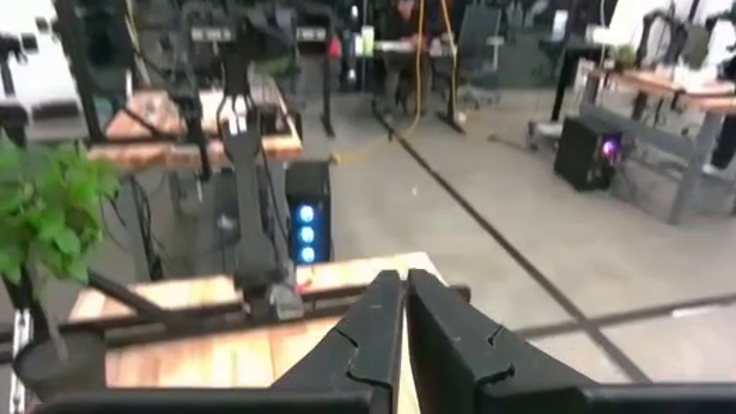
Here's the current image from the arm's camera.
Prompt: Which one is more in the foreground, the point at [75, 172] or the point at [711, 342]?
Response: point at [75, 172]

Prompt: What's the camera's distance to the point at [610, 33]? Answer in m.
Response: 3.89

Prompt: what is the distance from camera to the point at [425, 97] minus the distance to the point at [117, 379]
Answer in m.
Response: 4.20

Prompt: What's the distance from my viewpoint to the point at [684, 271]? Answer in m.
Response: 2.61

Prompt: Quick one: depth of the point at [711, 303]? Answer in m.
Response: 2.35

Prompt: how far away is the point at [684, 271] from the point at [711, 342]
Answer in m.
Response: 0.63

